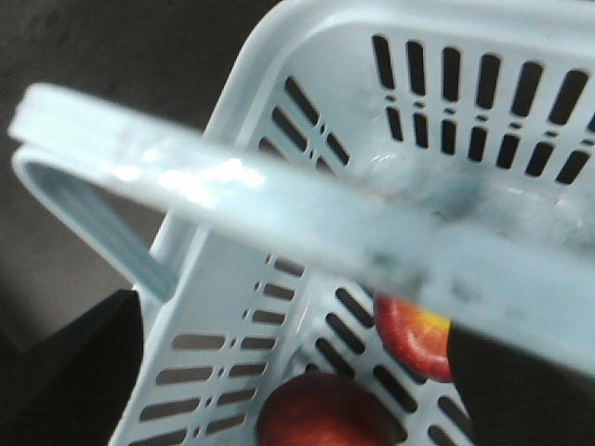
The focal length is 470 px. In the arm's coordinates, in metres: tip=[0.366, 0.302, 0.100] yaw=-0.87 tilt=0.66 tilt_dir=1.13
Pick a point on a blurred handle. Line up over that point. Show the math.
Blurred handle: at (280, 233)
Going straight down, the gripper lands at: (374, 322)
Error right in the picture ≈ 0.011 m (as if seen from straight overhead; perspective puts the point's pixel left of the landing spot)
Error up in the picture ≈ 0.016 m
Picture right, in the arm's axes = (cos(yaw), sin(yaw)) = (cos(-0.87), sin(-0.87)) = (0.645, -0.764)
Picture up, in the arm's axes = (-sin(yaw), cos(yaw)) = (0.764, 0.645)
Move = error right * picture right + error up * picture up = 0.011 * (0.645, -0.764) + 0.016 * (0.764, 0.645) = (0.019, 0.002) m
New position = tip + move = (0.366, 0.302) + (0.019, 0.002) = (0.385, 0.304) m
Distance to move = sqrt(0.019^2 + 0.002^2) = 0.019 m
Lined up before the move (within 0.02 m)? 0.019 < 0.02, so yes
